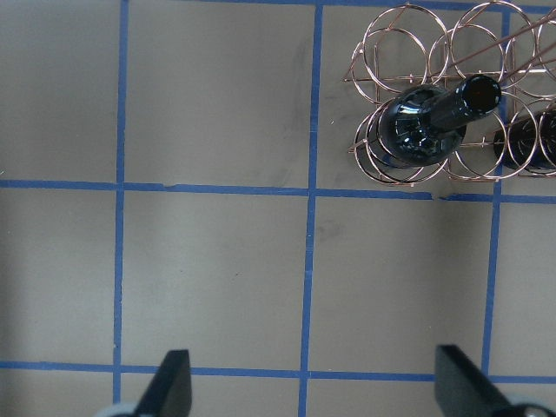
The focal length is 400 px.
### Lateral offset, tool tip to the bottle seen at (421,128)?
Right 10.4 cm.

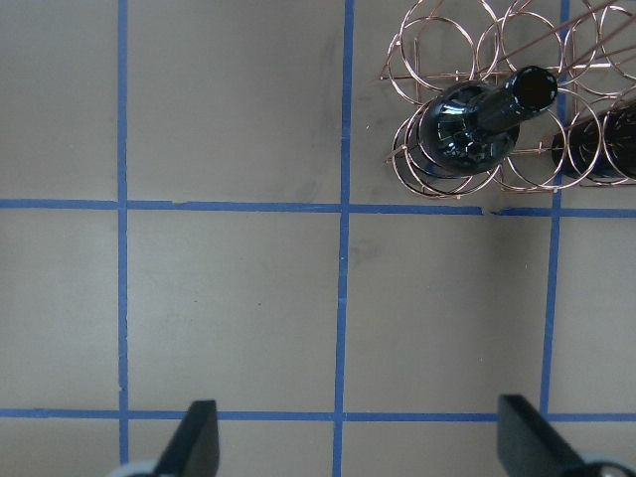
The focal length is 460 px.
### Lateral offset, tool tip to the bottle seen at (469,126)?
Right 9.2 cm.

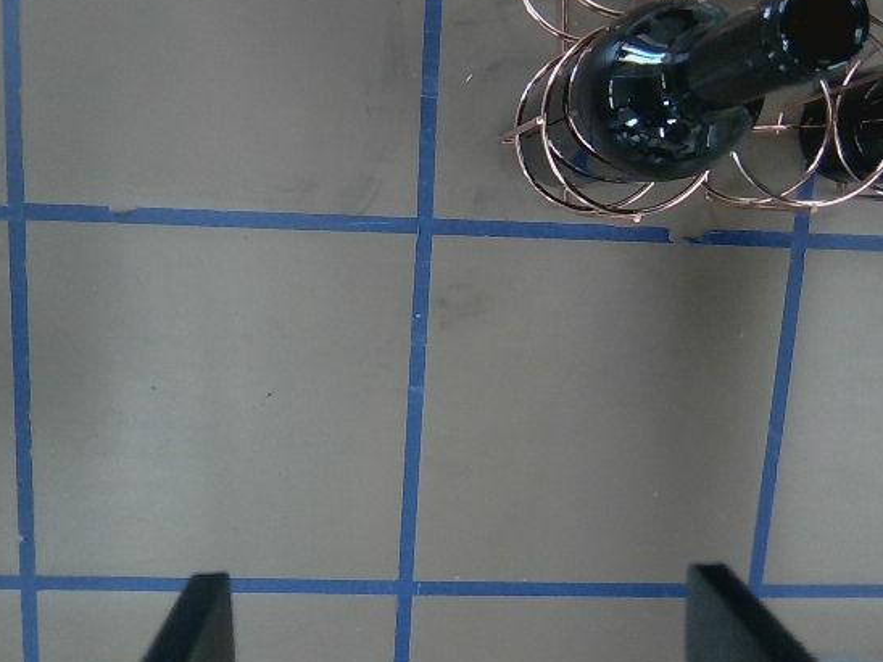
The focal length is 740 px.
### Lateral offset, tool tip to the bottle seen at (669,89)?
Right 8.6 cm.

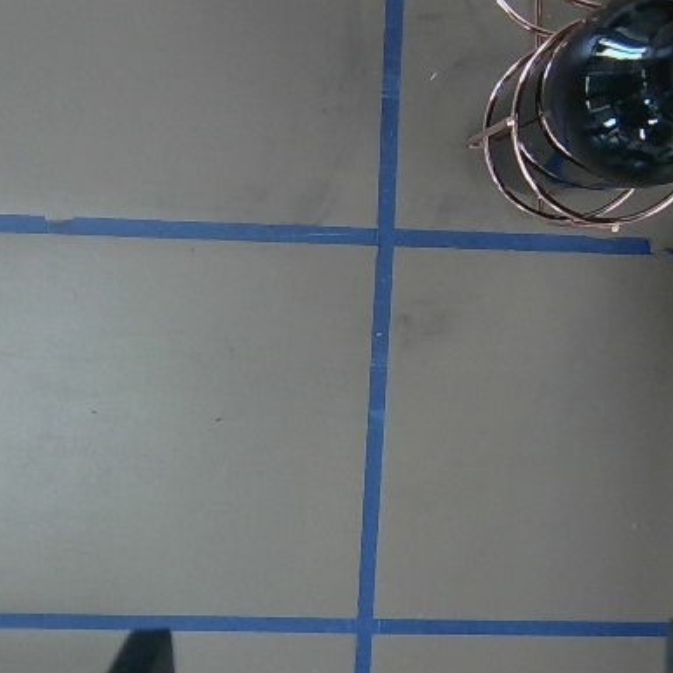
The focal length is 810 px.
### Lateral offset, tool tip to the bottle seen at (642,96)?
Right 8.6 cm.

